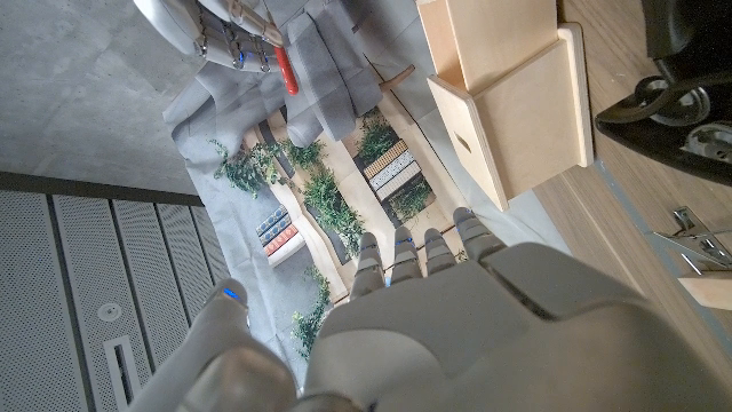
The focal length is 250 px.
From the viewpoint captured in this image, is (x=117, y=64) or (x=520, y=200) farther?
(x=117, y=64)

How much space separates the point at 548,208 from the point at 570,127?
308mm

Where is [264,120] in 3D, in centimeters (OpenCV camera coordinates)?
(-29.8, -26.4, 78.3)

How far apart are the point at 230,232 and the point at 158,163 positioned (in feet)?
2.734

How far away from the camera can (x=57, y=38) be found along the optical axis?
2.474ft

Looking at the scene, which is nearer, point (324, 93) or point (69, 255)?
point (324, 93)

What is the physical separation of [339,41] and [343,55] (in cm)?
4.9

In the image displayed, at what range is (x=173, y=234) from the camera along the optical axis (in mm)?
1480

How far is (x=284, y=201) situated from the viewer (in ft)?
2.508

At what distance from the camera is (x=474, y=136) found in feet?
0.911

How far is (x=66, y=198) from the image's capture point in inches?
44.33

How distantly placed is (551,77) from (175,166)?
170.6 centimetres

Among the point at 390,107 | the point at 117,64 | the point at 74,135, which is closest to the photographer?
the point at 390,107

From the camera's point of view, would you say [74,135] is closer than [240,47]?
No

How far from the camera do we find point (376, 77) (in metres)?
0.712

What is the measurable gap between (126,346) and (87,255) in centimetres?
39.4

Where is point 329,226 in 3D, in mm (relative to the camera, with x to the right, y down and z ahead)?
(-90, 31, 723)

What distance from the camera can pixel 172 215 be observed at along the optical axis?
1530 mm

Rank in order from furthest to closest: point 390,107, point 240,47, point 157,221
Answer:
point 157,221
point 390,107
point 240,47

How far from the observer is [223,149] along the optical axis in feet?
2.777

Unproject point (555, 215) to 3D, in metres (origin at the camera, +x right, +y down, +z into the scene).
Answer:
(0.394, 0.003, 0.518)

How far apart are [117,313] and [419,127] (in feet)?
4.557

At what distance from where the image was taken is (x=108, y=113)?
1.006 metres
